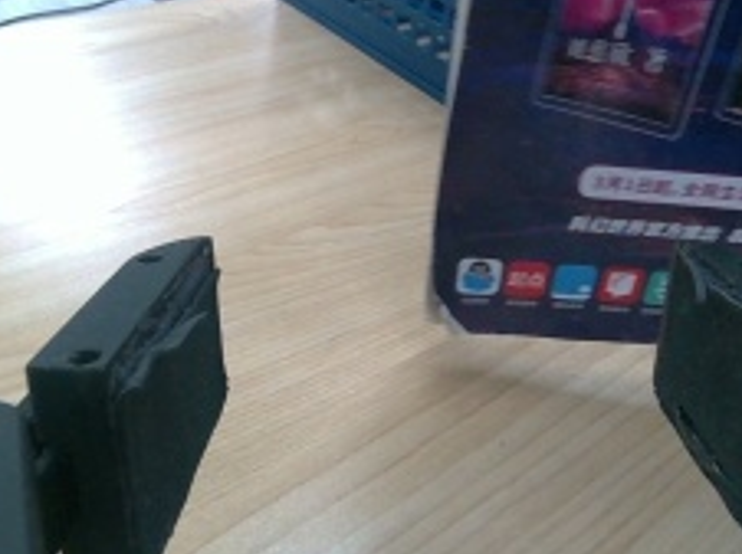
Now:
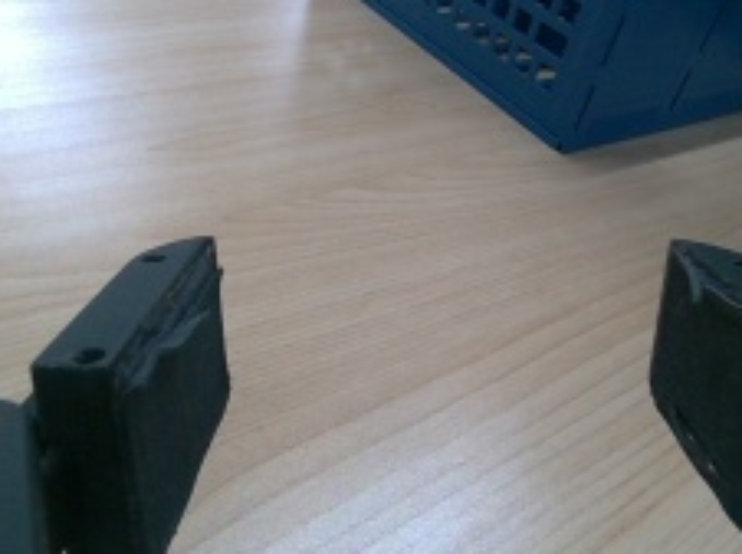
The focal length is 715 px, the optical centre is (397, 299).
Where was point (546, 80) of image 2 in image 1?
hidden
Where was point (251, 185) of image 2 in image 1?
[214, 237]
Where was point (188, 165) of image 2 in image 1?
[151, 224]
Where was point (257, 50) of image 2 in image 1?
[220, 94]
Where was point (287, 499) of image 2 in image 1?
out of view
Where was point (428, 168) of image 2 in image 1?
[396, 197]
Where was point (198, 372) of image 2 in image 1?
on the gripper
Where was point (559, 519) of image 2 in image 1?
out of view
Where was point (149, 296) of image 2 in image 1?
on the gripper
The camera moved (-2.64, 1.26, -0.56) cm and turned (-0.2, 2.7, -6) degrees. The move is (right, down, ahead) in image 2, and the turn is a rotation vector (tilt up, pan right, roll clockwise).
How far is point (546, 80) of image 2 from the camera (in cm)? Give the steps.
Same point in image 1: hidden, so can't triangulate
Estimated depth ~ 37.7 cm
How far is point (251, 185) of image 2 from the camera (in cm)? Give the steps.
Same point in image 1: (214, 237)
Lens distortion: small
Corrected for the turn = (214, 237) rotated by (0.2, -2.7, 6) degrees = (185, 213)
Parallax in x = 185 - 251 = -66 px
Pixels from centre = 185 - 397 = -212 px
Depth = (focal length * move right - pixels from centre * move ahead) / parallax = (715 * (-2.64) - (-212) * (-0.56)) / (-66) = (-1887.6 - 118.72) / (-66) = -2006.32 / (-66) = 30.4 cm
